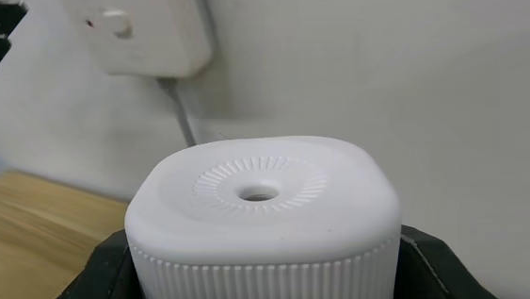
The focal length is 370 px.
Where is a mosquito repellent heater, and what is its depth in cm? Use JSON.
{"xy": [263, 240], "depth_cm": 6.1}
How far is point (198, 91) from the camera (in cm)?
24.5
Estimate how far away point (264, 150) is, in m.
0.100
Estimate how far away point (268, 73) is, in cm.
20.9
